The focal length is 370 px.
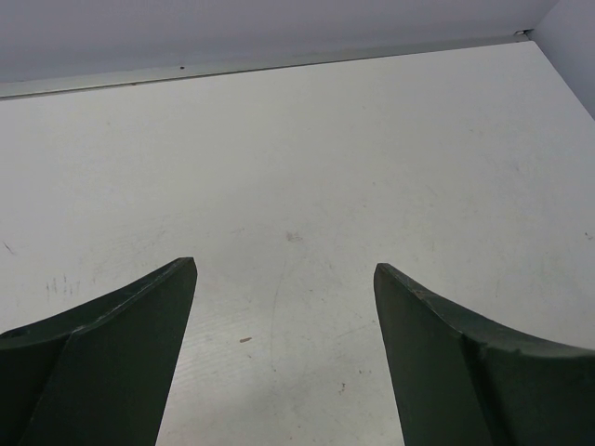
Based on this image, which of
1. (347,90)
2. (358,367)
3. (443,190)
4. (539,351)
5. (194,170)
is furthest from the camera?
(347,90)

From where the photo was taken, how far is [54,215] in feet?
1.276

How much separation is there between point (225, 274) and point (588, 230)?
21.21 inches

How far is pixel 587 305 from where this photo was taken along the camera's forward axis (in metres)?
0.489

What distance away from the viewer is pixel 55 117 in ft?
1.424

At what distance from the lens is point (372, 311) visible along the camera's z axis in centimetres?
42.2

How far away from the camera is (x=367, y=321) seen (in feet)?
1.366

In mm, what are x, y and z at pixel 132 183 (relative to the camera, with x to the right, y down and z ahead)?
(-189, -51, 422)

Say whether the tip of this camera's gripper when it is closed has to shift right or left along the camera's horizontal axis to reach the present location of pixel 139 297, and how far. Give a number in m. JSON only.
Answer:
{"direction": "left", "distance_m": 0.038}

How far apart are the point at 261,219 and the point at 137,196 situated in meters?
0.145

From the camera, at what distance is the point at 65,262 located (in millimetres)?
372

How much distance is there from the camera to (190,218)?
0.420m

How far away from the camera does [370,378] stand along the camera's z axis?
15.41 inches

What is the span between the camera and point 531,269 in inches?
19.43

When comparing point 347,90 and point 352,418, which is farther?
point 347,90

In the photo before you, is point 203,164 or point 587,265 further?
point 587,265

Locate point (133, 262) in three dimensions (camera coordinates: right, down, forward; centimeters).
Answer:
(-17.3, 3.8, 38.7)

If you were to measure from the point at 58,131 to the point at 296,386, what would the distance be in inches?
15.68

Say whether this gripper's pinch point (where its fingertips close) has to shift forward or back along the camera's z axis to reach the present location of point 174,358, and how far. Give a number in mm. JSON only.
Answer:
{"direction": "back", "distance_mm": 22}

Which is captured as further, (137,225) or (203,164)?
(203,164)

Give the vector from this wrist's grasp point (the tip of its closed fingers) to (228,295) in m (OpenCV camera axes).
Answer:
(-0.068, 0.056, 0.246)

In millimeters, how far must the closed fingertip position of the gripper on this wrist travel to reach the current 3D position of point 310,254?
286

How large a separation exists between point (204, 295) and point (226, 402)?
108 millimetres

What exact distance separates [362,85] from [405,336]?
1.737ft

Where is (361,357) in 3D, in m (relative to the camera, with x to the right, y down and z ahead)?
(0.072, 0.142, 0.398)

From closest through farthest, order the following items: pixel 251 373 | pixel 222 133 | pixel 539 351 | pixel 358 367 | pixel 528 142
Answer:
pixel 539 351, pixel 251 373, pixel 358 367, pixel 222 133, pixel 528 142

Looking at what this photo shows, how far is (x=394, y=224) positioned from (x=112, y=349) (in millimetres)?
428
